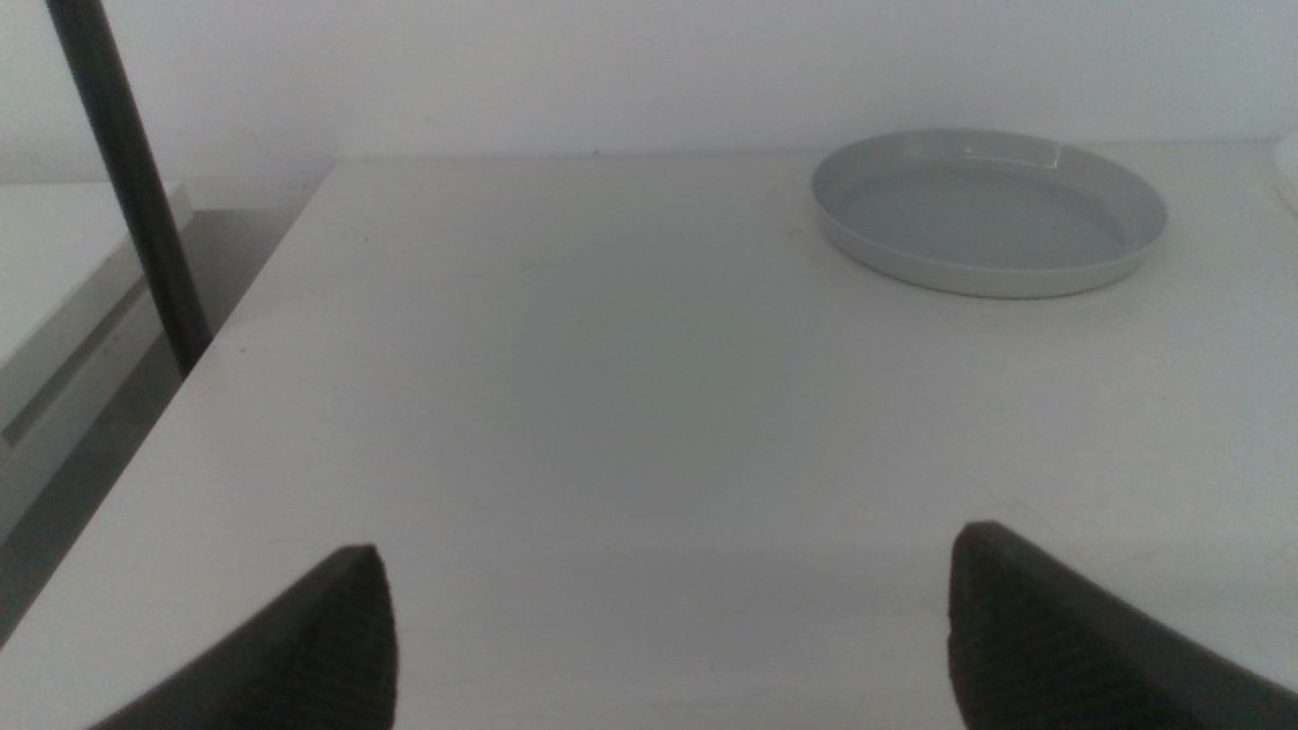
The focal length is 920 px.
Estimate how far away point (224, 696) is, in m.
0.080
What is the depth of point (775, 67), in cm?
59.3
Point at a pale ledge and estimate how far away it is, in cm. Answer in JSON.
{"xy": [82, 305], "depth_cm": 49.3}
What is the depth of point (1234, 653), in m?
0.276
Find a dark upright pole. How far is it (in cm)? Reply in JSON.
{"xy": [130, 183], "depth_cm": 39.5}
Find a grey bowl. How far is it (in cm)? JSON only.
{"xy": [990, 209], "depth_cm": 54.0}
